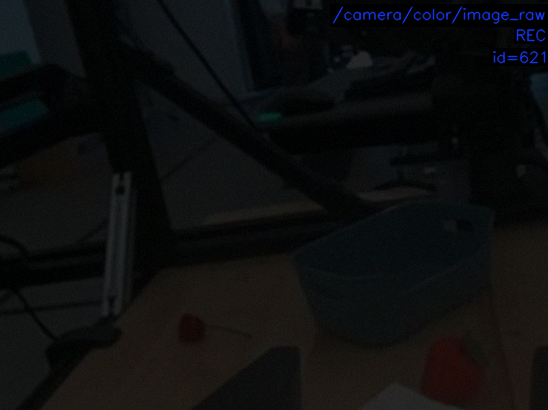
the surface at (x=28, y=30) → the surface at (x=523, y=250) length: 502 centimeters
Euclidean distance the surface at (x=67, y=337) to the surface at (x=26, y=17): 492 centimeters
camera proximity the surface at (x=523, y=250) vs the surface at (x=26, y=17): The surface at (x=523, y=250)
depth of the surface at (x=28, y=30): 517 centimeters
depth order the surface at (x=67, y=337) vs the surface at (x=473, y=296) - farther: The surface at (x=67, y=337)
